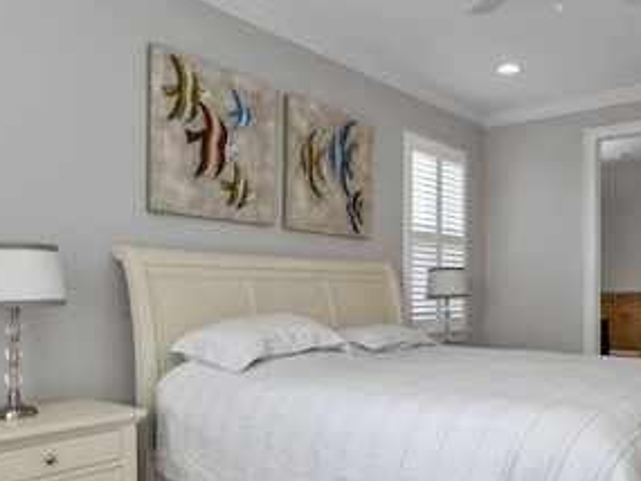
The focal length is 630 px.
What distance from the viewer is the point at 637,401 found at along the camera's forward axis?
70.9 inches

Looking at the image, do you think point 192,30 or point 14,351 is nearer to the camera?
point 14,351

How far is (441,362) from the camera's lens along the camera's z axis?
2.74 metres

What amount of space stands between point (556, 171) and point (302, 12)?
2.56 meters

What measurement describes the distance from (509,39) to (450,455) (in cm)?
299

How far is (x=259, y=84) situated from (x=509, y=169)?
2662 mm

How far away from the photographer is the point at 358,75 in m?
4.29

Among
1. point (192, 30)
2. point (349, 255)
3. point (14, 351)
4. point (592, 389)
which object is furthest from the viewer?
point (349, 255)

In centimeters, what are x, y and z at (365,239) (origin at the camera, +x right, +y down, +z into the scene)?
(32, 1, 423)

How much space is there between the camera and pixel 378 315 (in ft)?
13.0

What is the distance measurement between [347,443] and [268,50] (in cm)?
247

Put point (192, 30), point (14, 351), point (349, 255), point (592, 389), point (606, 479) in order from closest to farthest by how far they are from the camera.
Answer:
point (606, 479), point (592, 389), point (14, 351), point (192, 30), point (349, 255)

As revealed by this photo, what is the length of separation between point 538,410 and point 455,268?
3.13 metres

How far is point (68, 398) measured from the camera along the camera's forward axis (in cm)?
269

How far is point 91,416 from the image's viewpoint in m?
2.22

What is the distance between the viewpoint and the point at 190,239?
10.6 feet

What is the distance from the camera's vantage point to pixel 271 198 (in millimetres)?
3590

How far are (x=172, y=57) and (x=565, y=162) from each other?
3.26 m

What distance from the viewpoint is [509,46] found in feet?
13.1

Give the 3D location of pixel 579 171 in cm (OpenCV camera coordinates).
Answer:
(208, -53, 492)

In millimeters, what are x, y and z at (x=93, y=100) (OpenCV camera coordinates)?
(-953, -579, 2900)

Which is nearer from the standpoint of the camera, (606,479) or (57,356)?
(606,479)
